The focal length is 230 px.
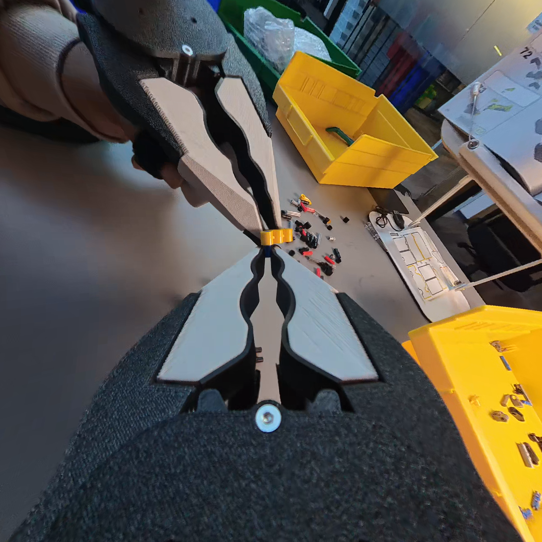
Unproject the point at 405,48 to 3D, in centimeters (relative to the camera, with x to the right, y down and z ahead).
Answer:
(222.3, -367.8, 375.8)

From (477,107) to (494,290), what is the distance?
2.983 m

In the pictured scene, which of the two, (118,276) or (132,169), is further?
(132,169)

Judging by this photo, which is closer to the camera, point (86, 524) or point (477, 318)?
point (86, 524)

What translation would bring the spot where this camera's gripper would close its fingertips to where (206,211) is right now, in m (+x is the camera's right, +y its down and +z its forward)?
(-0.072, -0.052, 0.102)

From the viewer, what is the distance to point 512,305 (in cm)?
243.1

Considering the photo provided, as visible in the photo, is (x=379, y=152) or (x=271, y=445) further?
(x=379, y=152)

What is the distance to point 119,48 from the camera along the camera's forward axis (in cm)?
11.0

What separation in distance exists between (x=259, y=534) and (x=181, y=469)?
0.057 feet

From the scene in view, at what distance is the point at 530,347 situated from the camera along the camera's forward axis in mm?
369

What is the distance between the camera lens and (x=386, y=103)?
53.5 centimetres

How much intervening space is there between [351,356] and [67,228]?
22.5cm

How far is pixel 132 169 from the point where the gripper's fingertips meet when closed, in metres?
0.193

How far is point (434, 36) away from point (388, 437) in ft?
17.433

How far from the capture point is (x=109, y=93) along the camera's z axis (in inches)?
4.38

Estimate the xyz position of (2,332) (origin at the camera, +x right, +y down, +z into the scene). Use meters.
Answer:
(-0.161, 0.037, 0.136)

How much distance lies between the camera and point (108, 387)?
0.200 ft

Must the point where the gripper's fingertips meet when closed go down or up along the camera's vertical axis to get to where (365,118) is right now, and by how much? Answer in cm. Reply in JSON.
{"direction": "up", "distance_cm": 36.8}

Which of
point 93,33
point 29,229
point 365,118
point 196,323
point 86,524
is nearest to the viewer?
point 86,524

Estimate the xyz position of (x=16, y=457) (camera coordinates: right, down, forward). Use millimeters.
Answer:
(-131, 96, 117)

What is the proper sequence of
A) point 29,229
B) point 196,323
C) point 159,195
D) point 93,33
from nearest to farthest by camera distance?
point 196,323, point 93,33, point 29,229, point 159,195

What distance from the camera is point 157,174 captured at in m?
0.148

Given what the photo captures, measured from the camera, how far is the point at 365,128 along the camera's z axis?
58.0 cm

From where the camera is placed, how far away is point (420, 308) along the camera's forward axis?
1.172ft

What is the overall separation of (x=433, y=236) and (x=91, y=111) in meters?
0.633

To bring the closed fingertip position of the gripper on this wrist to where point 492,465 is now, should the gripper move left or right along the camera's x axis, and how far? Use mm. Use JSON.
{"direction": "right", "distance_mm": 188}

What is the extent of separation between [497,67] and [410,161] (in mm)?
160
